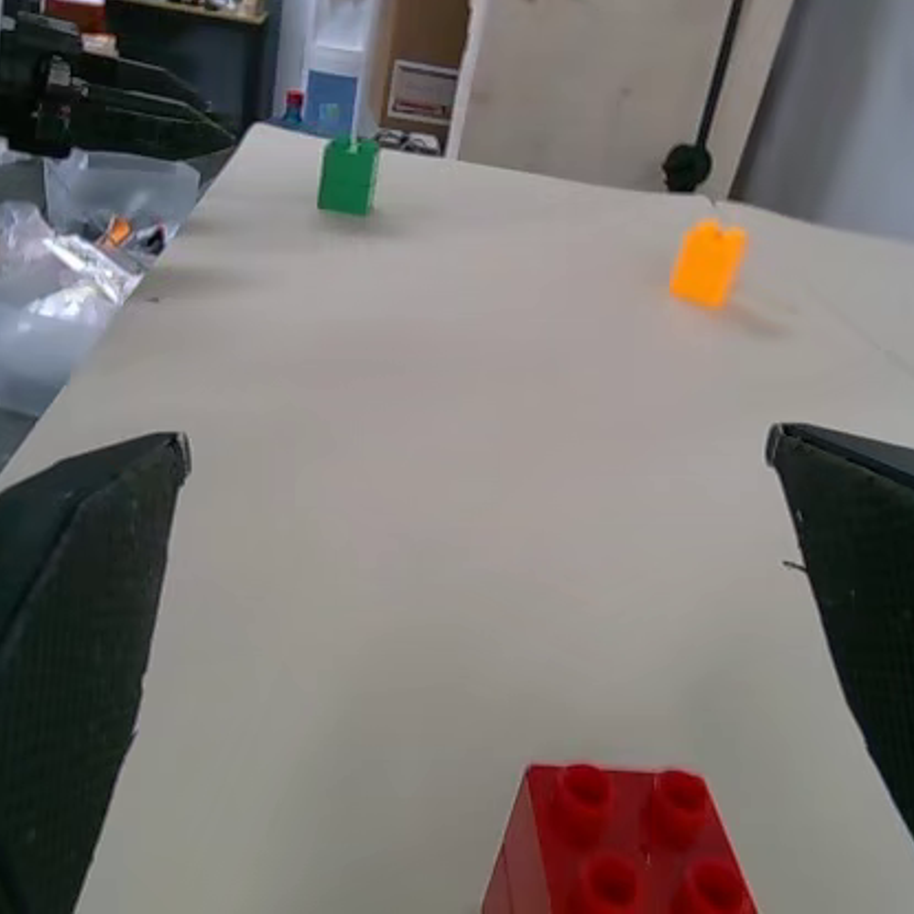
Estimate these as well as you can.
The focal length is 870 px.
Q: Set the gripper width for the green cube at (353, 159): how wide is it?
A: ~3.4 cm.
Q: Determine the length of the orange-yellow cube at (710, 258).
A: ~4.9 cm.
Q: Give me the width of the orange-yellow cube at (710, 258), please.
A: ~3.3 cm.
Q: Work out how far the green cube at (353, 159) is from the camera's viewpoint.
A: ~53.9 cm.
